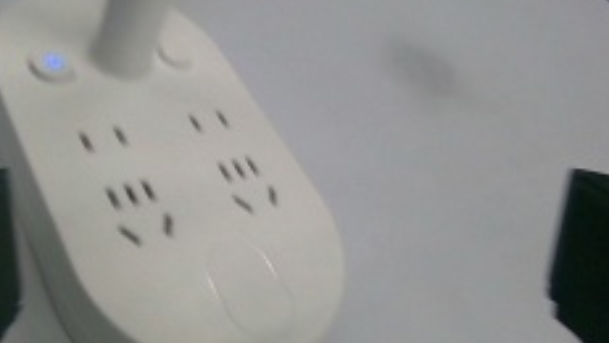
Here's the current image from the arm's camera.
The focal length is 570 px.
What's the length of the vector from point (138, 320) to point (48, 133)? Give it in m.
About 0.071 meters
Which of point (296, 310) or point (278, 109) is the shorter distance from the camera?
Point (296, 310)
Say whether point (138, 320) sits closer to the lens than point (452, 96) does.
Yes
please estimate depth for point (278, 180)
Give it in m.
About 0.216 meters
Compute the depth of point (48, 133) in camera coordinates. Give it in m.
About 0.181 meters
Estimate, in the real 3D scene, the distance from point (452, 96) to point (296, 310). Give it in m.
About 0.234 meters
How far is point (278, 180) located from point (278, 109)? Give it in m.
About 0.084 meters
